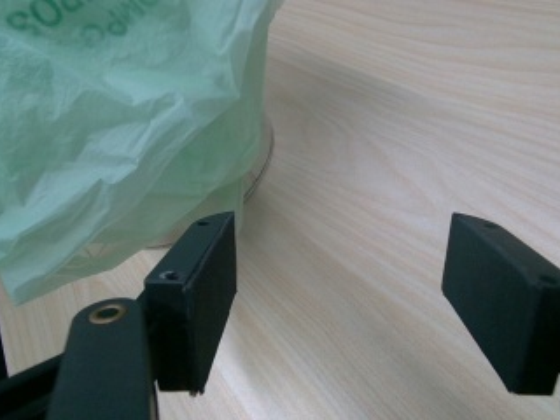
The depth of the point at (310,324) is 0.184 metres.
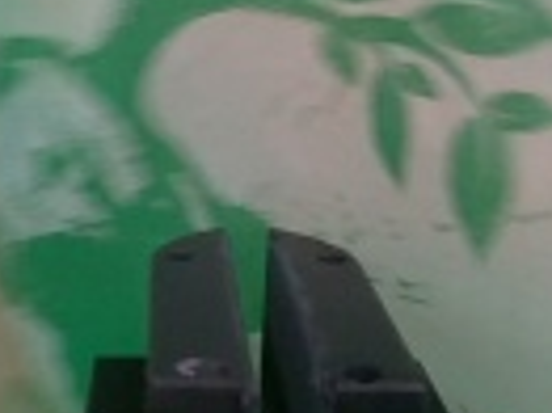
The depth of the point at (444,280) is 0.244 metres.
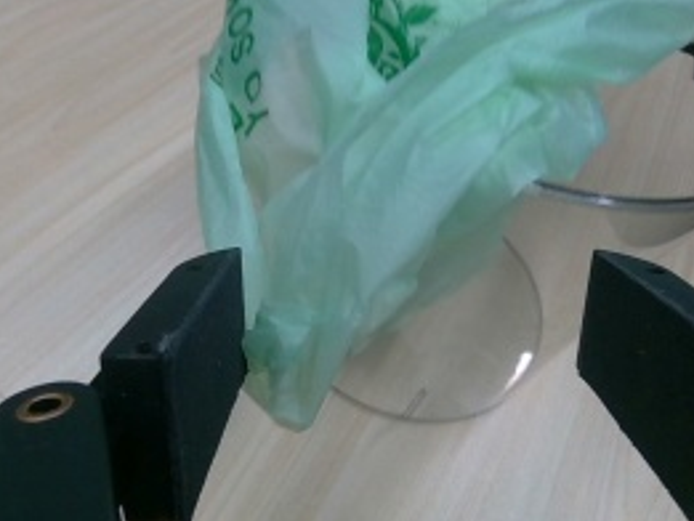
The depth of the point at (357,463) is 0.241 metres.
